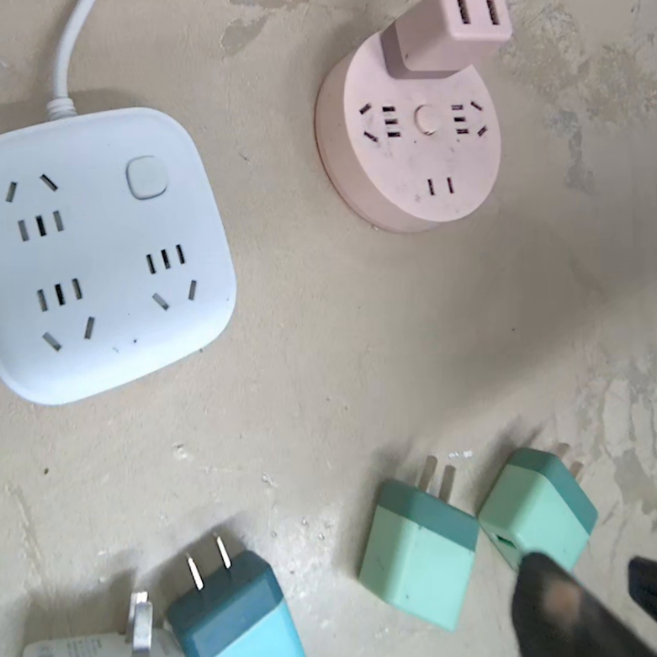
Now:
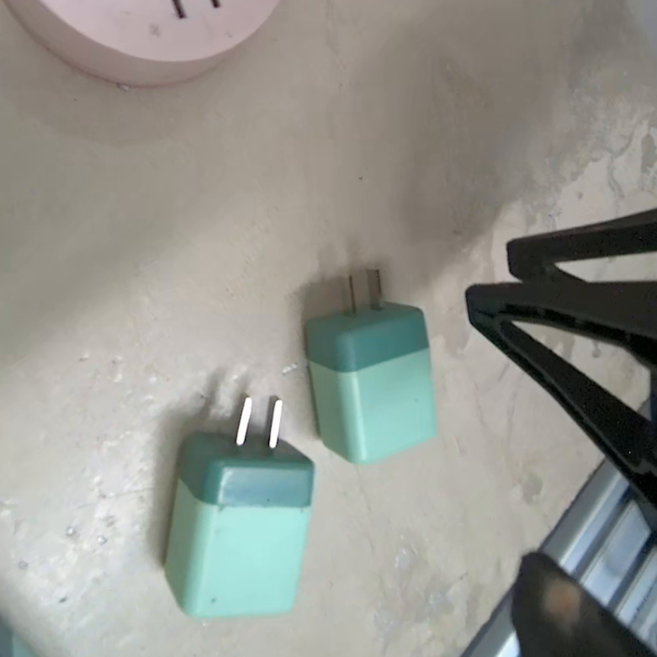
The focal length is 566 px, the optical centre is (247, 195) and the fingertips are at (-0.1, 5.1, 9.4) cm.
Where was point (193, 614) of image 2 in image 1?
[391, 603]
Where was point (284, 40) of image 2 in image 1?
[472, 221]
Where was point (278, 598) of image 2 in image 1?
[446, 616]
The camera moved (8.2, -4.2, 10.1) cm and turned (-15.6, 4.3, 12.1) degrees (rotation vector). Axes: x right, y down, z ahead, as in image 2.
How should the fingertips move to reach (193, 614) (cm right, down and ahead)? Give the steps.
Same point in image 1: (391, 603)
Lens distortion: small
Without the rotation = (391, 603) rotated by (15.6, -4.3, -12.1) degrees = (386, 371)
Shift in y = 371 - 614 = -243 px
Pixels from centre = 371 - 195 = 176 px
Depth = (focal length * move down - pixels from centre * move ahead) / shift = (566 * (-4.2) - 176 * 10.1) / (-243) = (-2377.2 - 1777.6) / (-243) = -4154.8 / (-243) = 17.1 cm
Right of the camera: about -1.6 cm
Down from the camera: about 11.9 cm
Offset = (right, down, depth) - fingertips = (-1.6, 11.9, 17.1) - (-0.1, 5.1, 9.4) = (-1.5, 6.8, 7.7) cm
Between the fingers? no
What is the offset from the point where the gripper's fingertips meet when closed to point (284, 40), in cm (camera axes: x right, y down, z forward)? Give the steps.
Same point in image 1: (472, 221)
Lens distortion: small
Without the rotation = (472, 221) rotated by (15.6, -4.3, -12.1) degrees = (415, 23)
Shift in x = 415 - 284 = 131 px
Pixels from centre = 415 - 247 = 168 px
Depth = (focal length * move right - pixels from centre * move ahead) / shift = (566 * 8.2 - 168 * 10.1) / 131 = (4641.2 - 1696.8) / 131 = 2944.4 / 131 = 22.5 cm
Right of the camera: about 1.5 cm
Down from the camera: about -5.7 cm
Offset = (right, down, depth) - fingertips = (1.5, -5.7, 22.5) - (-0.1, 5.1, 9.4) = (1.6, -10.8, 13.1) cm
Between the fingers? no
